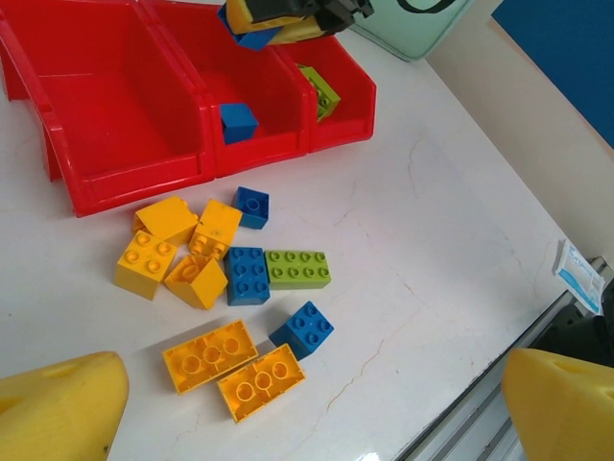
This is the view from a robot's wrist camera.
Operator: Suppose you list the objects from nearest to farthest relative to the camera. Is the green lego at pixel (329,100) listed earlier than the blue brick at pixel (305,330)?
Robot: no
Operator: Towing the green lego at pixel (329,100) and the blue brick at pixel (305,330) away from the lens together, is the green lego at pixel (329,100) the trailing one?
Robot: no
